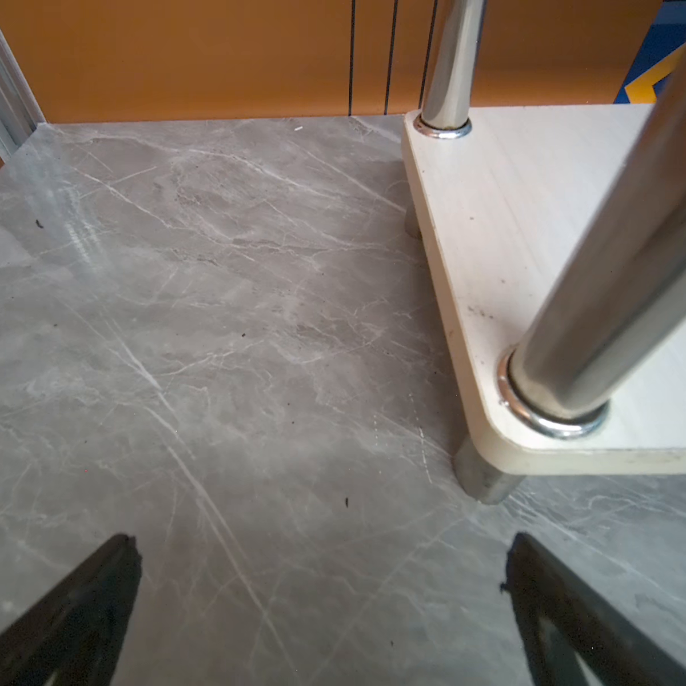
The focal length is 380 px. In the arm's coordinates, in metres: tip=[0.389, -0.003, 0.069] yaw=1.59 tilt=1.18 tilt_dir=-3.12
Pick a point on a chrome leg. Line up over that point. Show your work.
Chrome leg: at (482, 479)
Where the gripper would land: (325, 596)
Offset right in the picture ≈ 0.061 m
Offset up in the picture ≈ 0.033 m
Picture right, in the arm's axes = (cos(yaw), sin(yaw)) = (cos(1.59), sin(1.59)) = (-0.019, 1.000)
Picture up, in the arm's axes = (-sin(yaw), cos(yaw)) = (-1.000, -0.019)
Move = offset right × picture right + offset up × picture up = 0.061 × (-0.019, 1.000) + 0.033 × (-1.000, -0.019) = (-0.034, 0.060) m
Goal = tip + move = (0.389, -0.003) + (-0.034, 0.060) = (0.355, 0.057) m
Length of the move = √((-0.034)² + 0.060²) = 0.069 m
Lined up before the move (within 0.02 m)? 0.069 ≥ 0.02, so no
